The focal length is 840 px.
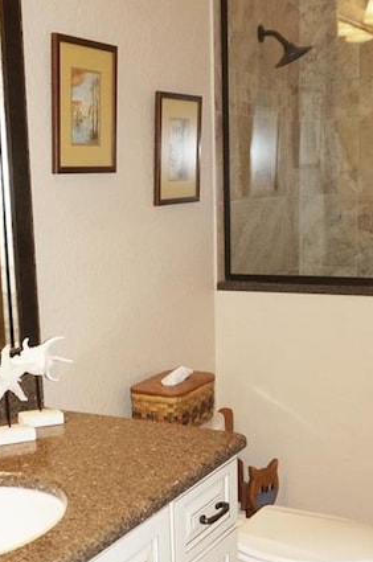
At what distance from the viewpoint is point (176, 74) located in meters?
2.63

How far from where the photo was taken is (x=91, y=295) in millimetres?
2238

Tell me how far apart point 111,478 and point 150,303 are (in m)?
1.06

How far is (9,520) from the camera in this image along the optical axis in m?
1.53

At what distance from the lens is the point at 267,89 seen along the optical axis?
10.1ft

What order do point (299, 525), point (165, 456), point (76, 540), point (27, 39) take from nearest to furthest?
point (76, 540) < point (165, 456) < point (27, 39) < point (299, 525)

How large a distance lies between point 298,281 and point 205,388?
0.63 metres

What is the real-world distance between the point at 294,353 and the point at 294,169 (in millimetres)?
694

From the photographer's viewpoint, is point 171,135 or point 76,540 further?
point 171,135

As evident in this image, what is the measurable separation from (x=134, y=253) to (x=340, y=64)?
43.5 inches

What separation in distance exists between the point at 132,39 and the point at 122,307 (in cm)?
74

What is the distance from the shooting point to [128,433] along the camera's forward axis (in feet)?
5.85

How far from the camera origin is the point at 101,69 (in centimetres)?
221

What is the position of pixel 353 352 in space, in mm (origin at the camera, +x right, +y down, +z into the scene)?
(553, 240, 2810)

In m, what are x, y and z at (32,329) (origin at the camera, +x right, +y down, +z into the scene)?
(-0.37, 0.12, 1.99)

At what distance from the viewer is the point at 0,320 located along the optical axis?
1900mm

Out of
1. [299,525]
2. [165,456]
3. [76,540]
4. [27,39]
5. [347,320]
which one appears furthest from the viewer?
[347,320]

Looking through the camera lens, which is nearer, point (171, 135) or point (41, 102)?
point (41, 102)

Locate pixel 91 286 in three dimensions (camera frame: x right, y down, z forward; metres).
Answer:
(-0.25, 0.02, 2.24)

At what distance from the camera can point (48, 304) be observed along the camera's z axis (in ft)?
6.77

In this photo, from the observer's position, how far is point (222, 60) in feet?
9.49

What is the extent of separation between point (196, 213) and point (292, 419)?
797mm

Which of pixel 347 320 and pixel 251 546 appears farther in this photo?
pixel 347 320
